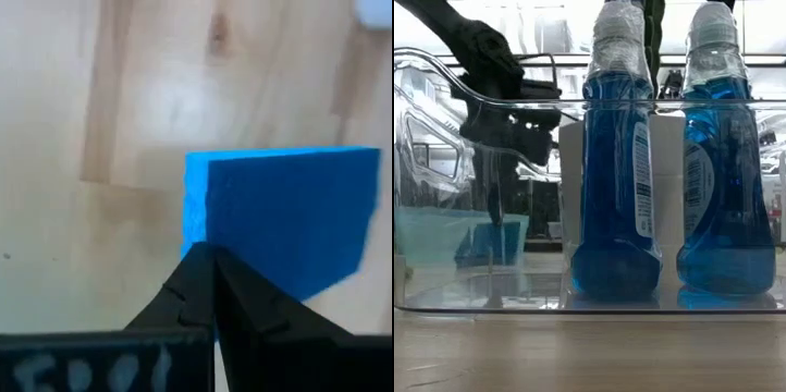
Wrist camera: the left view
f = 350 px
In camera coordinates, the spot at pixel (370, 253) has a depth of 20.2 centimeters.
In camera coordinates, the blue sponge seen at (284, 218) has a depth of 13.1 centimeters.
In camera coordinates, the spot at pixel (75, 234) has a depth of 18.0 centimeters.
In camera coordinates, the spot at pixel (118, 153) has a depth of 17.7 centimeters.
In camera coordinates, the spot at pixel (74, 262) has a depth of 18.2 centimeters.
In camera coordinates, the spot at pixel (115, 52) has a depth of 16.6 centimeters.
